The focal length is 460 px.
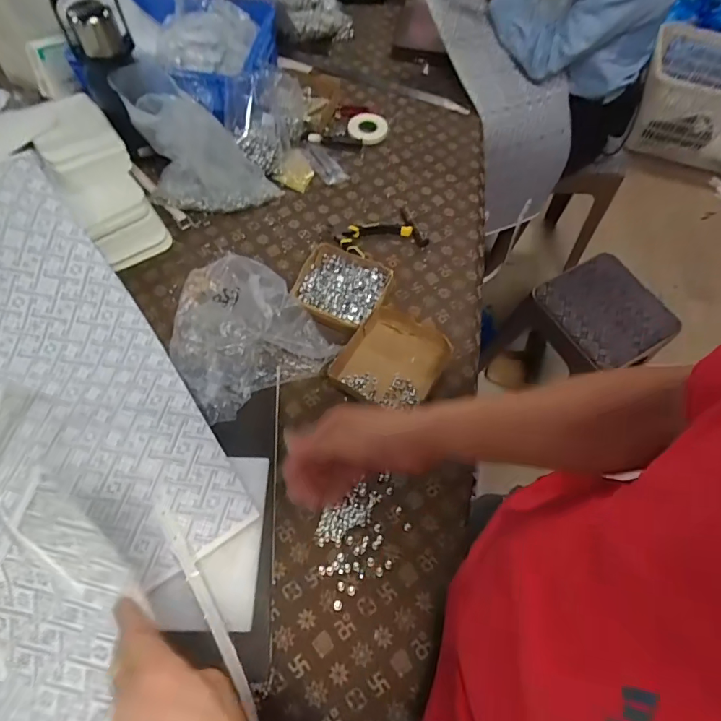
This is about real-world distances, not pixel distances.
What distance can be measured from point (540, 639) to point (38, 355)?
2.352ft

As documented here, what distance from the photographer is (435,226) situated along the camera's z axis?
32.89 inches

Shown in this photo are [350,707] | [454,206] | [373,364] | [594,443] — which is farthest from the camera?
[454,206]

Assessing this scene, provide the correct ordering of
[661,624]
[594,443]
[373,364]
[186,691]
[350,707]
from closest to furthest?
[661,624], [186,691], [594,443], [350,707], [373,364]

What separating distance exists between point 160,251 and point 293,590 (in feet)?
1.871

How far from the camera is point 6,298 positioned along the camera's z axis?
0.674m

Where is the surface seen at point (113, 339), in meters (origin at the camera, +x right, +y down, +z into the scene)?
(-0.368, -0.032, 0.682)

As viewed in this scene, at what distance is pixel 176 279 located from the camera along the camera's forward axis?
2.469 ft

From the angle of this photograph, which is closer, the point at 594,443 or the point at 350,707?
the point at 594,443

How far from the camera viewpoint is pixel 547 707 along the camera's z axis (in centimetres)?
27.4

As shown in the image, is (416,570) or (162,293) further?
(162,293)

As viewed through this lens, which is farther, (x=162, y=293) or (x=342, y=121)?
(x=342, y=121)

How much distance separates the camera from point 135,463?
59.9 centimetres

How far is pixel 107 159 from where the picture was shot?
0.739m

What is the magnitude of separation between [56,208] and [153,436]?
0.380m

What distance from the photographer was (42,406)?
64.2cm

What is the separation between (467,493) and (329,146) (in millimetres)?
700

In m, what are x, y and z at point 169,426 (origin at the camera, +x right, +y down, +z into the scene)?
(-0.260, 0.090, 0.623)

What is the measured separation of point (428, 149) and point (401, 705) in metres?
0.928

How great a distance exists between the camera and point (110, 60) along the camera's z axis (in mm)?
723

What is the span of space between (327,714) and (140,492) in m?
0.339

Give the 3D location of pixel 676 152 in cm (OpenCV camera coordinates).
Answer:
(132.9, -87.4, 192.5)

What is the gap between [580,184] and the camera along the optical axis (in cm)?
137.3
